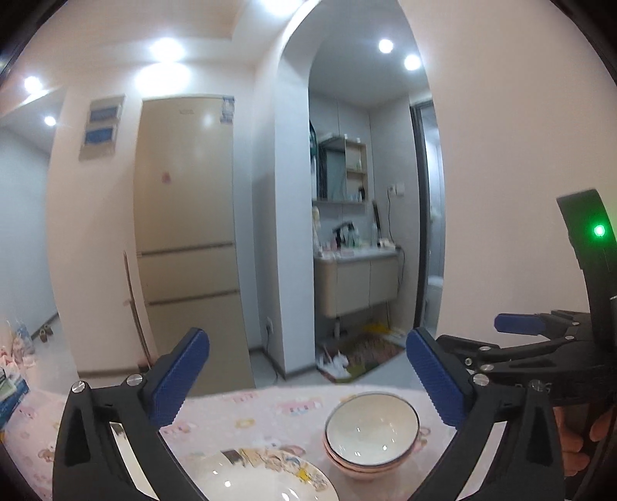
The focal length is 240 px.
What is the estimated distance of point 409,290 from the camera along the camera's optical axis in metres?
2.004

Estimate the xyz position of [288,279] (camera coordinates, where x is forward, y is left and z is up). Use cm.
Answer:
(142.2, 11.9, -11.5)

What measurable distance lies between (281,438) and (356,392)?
0.606 ft

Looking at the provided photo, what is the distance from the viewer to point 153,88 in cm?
113.6

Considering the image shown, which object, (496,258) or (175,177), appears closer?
(496,258)

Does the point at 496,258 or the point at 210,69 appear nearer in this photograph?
the point at 496,258

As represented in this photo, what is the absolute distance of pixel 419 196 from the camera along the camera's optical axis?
1.815m

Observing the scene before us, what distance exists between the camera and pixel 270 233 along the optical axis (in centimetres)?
142.7

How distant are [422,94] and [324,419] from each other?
2.340 m

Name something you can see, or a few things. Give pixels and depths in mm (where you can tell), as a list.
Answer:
- bowls (371,436): 245 mm
- pink cartoon-print tablecloth (270,409): 379 mm
- decorated plate (266,479)
- blue wall panels (101,128)

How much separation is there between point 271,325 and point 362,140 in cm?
192.1

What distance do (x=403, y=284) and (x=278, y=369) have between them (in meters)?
1.314

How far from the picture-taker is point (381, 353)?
178.4 cm

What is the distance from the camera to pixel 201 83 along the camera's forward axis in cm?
132.1

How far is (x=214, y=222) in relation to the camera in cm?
109.7

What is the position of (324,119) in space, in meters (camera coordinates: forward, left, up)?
(1.905, -0.148, 1.296)

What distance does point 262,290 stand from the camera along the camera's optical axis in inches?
66.07

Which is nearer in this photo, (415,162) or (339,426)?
(339,426)
